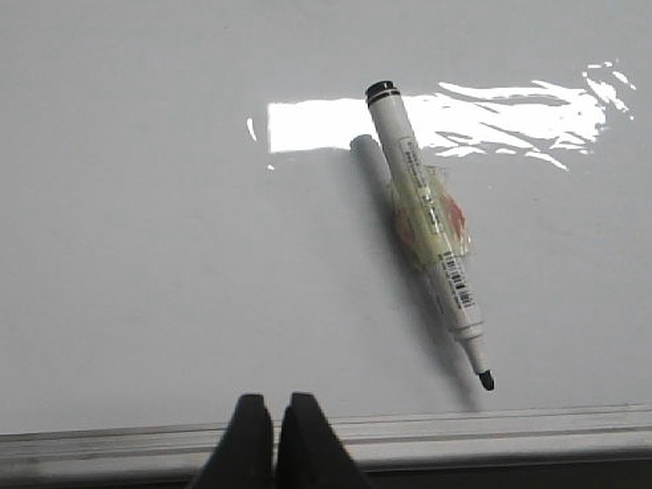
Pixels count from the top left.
Input: Sorting the image centre and the whiteboard located at (120, 222) by x descending, which comes first, the centre or the object?
Output: The centre.
Input: Rotating the image by a full turn, which half holds the white marker located at (441, 265), right or left?
Output: Right.
